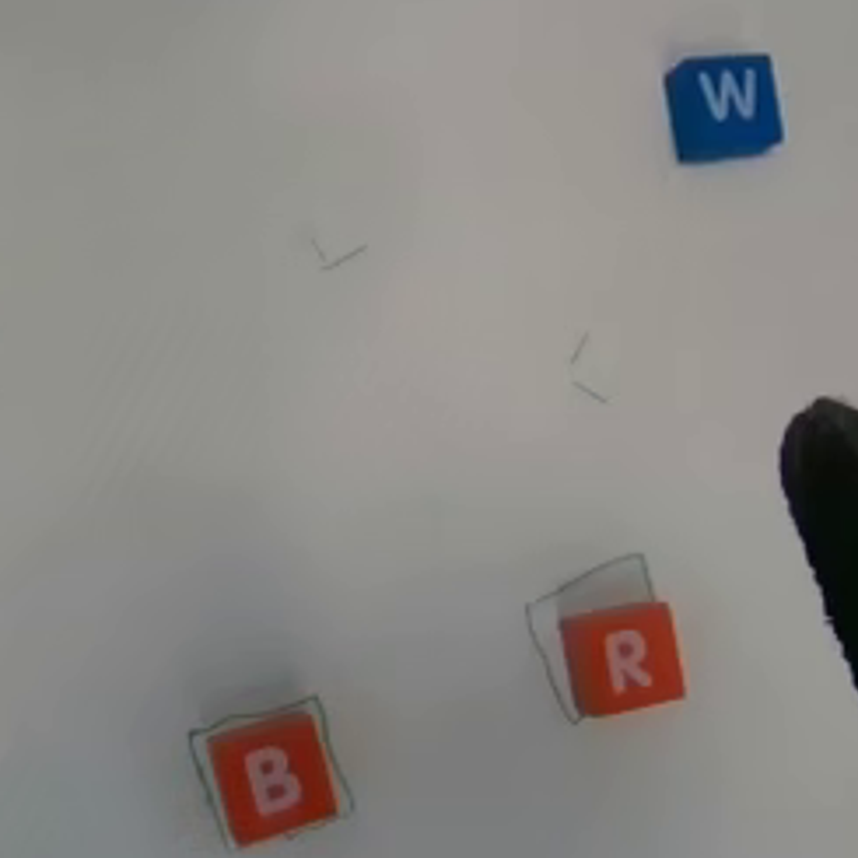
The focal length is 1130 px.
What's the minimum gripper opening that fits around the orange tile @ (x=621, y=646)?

3.3cm

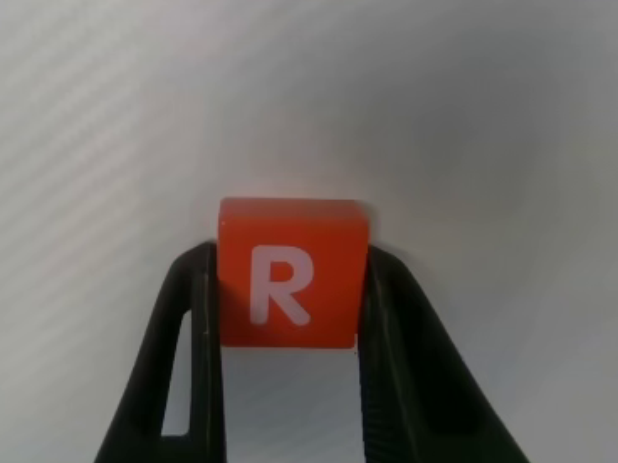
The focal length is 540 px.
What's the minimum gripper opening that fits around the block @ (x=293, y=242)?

2.9cm

